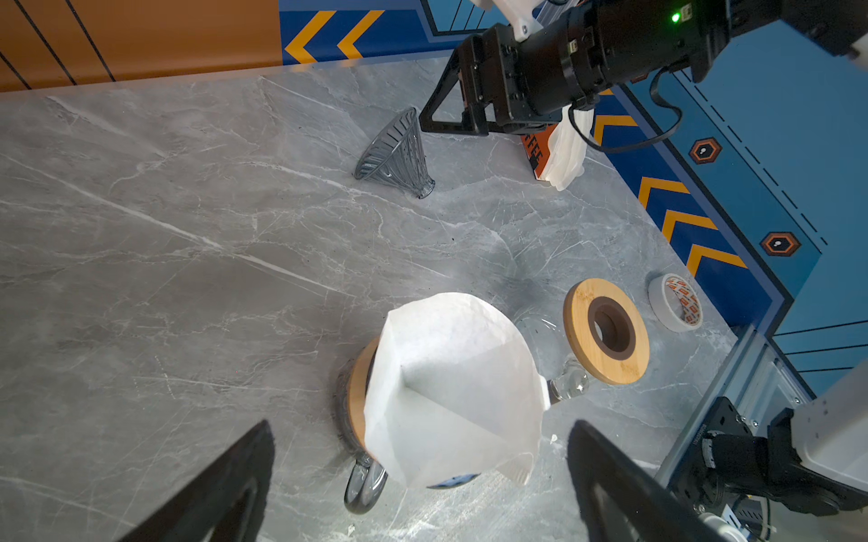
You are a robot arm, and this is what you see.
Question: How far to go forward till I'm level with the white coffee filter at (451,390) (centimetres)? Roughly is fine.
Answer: 10

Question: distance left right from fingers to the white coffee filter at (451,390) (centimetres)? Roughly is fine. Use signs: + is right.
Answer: +2

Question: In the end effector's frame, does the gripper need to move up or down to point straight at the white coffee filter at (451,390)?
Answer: down

